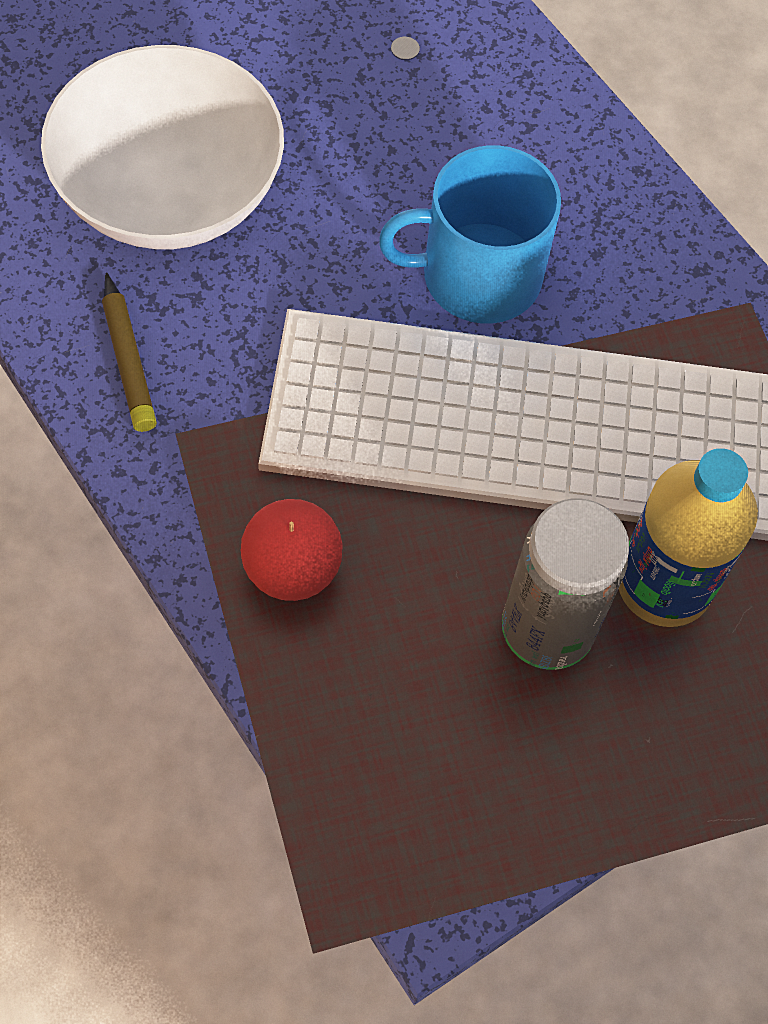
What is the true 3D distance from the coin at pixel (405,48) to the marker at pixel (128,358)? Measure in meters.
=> 0.37 metres.
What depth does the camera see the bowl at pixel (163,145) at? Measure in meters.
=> 1.25 metres.
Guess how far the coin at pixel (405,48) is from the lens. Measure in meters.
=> 1.31 metres.
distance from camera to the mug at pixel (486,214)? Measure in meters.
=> 1.22 metres.
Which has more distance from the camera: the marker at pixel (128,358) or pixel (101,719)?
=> Pixel (101,719).
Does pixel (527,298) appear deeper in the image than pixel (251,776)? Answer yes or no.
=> No.
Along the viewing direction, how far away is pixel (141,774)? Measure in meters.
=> 1.67 metres.
